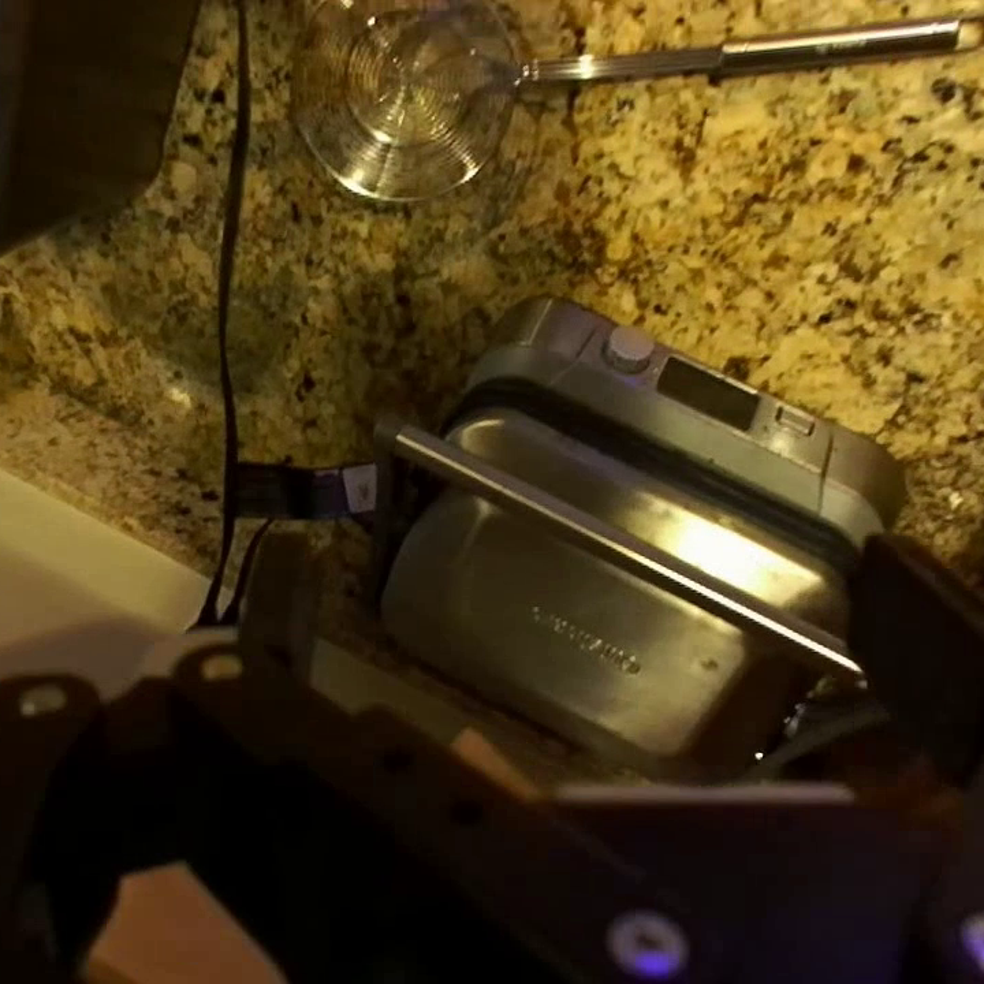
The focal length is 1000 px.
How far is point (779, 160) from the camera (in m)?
0.605
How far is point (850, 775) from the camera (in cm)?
73.7
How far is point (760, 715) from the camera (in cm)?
65.6
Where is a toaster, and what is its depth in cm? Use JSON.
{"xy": [617, 565], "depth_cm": 58.0}
